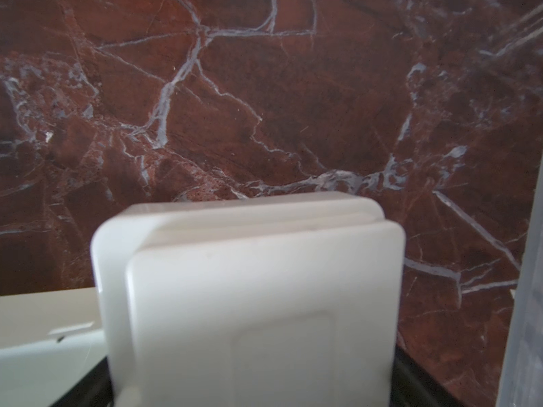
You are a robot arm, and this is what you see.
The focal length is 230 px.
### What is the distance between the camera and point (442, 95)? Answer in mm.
178 millimeters

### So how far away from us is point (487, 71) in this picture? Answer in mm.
183 millimeters

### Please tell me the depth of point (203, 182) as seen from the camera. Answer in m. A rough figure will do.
0.15 meters

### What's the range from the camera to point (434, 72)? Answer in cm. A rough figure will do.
18 centimeters

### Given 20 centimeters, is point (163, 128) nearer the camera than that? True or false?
true

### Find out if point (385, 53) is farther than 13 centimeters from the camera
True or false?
true

